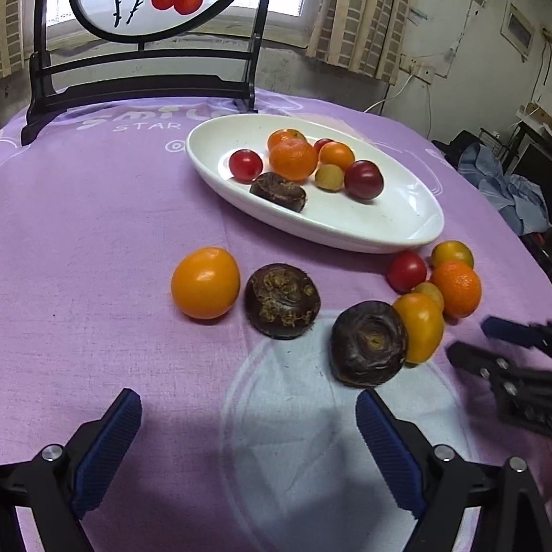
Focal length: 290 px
Operator: Estimate the orange fruit near (205, 283)'s real width, not how big it looks in the image. [m] A rough figure will do.
Robot: 0.03
Operator: How wide do my fingers need to spread to hold the dark brown fruit near (282, 300)? [m] A rough figure will do.
Robot: 0.04
Operator: Which has more distance from the camera: the white plate near (404, 216) or the dark brown fruit near (282, 300)?
Robot: white plate
